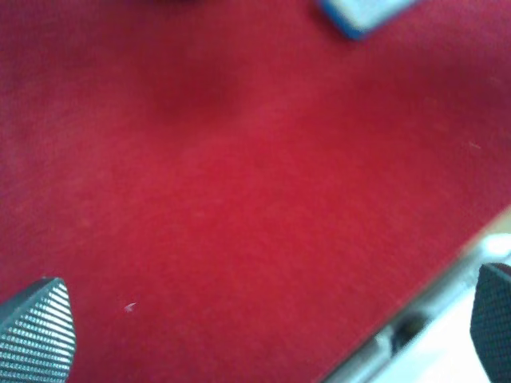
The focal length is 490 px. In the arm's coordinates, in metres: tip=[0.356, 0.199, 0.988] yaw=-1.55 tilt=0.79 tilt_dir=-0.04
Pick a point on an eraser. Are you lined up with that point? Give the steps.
Eraser: at (357, 17)
Going straight down, the gripper lands at: (248, 359)
Offset right in the image ≈ 0.099 m
Offset up in the image ≈ 0.272 m
Image right, in the arm's axes = (cos(yaw), sin(yaw)) = (cos(-1.55), sin(-1.55)) = (0.021, -1.000)
Image up, in the arm's axes = (-sin(yaw), cos(yaw)) = (1.000, 0.021)
Move = offset right · image right + offset up · image up = 0.099 · (0.021, -1.000) + 0.272 · (1.000, 0.021) = (0.274, -0.093) m
New position = tip + move = (0.356, 0.199) + (0.274, -0.093) = (0.630, 0.106) m
Distance to move = √(0.274² + (-0.093)²) = 0.289 m
Lined up (within 0.02 m)? 0.289 ≥ 0.02, so no
